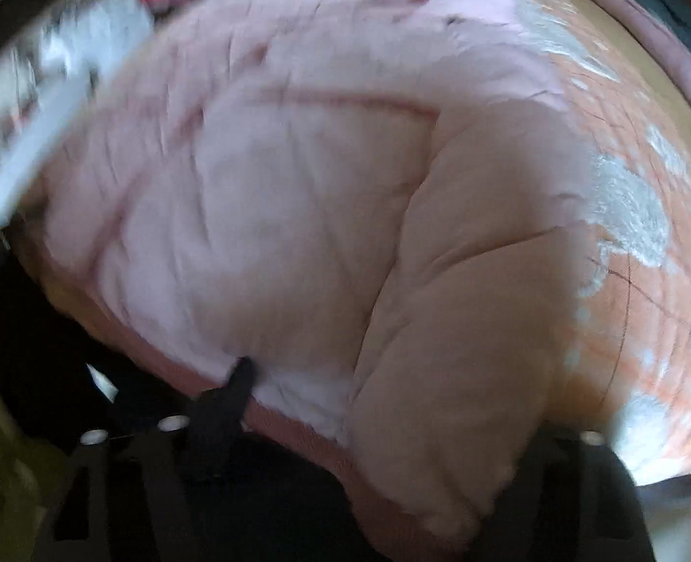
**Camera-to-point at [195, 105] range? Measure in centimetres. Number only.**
20.4

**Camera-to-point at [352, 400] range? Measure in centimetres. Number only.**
10.6

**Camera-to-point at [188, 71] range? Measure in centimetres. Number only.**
24.7

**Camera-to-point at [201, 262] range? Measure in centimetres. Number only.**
13.4

